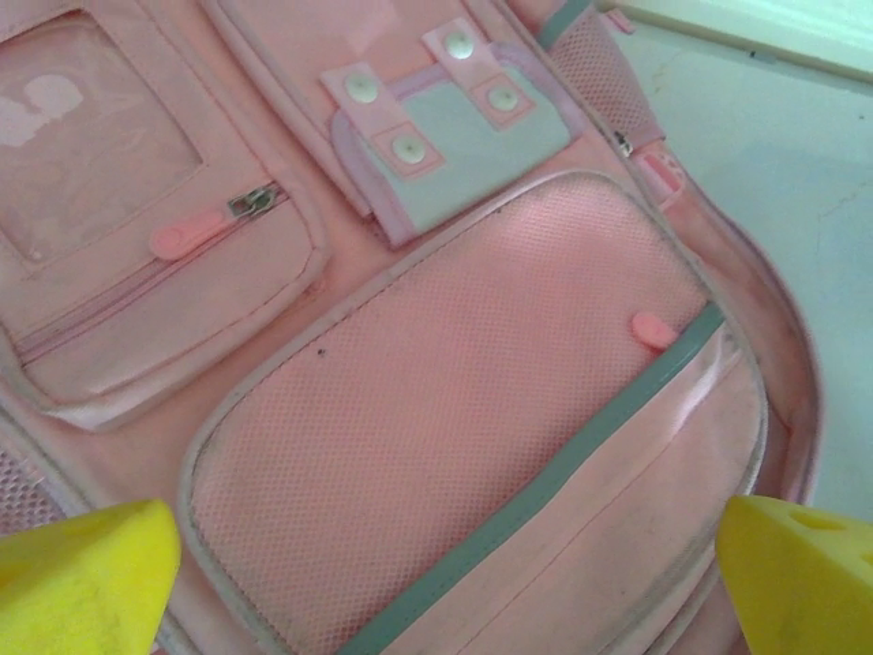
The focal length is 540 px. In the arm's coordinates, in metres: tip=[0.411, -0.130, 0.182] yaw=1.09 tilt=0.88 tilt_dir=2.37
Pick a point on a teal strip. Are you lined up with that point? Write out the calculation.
Teal strip: pixel (532, 498)
Going straight down, the gripper lands at: (355, 525)
Offset right in the image ≈ 0.062 m
Offset up in the image ≈ 0.009 m
Image right, in the arm's axes = (cos(yaw), sin(yaw)) = (cos(1.09), sin(1.09)) = (0.462, 0.887)
Image up, in the arm's axes = (-sin(yaw), cos(yaw)) = (-0.887, 0.462)
Move = offset right × image right + offset up × image up = 0.062 × (0.462, 0.887) + 0.009 × (-0.887, 0.462) = (0.021, 0.059) m
New position = tip + move = (0.411, -0.130) + (0.021, 0.059) = (0.432, -0.071) m
Length of the move = √(0.021² + 0.059²) = 0.063 m
Lined up (within 0.02 m)? 0.063 ≥ 0.02, so no
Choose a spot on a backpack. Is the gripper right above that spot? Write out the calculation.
Backpack: pixel (396, 300)
Going straight down, the gripper lands at: (355, 525)
Offset right in the image ≈ 0.012 m
Offset up in the image ≈ 0.082 m
Image right, in the arm's axes = (cos(yaw), sin(yaw)) = (cos(1.09), sin(1.09)) = (0.462, 0.887)
Image up, in the arm's axes = (-sin(yaw), cos(yaw)) = (-0.887, 0.462)
Move = offset right × image right + offset up × image up = 0.012 × (0.462, 0.887) + 0.082 × (-0.887, 0.462) = (-0.067, 0.049) m
New position = tip + move = (0.411, -0.130) + (-0.067, 0.049) = (0.344, -0.081) m
Length of the move = √((-0.067)² + 0.049²) = 0.083 m
Lined up (within 0.02 m)? 0.083 ≥ 0.02, so no
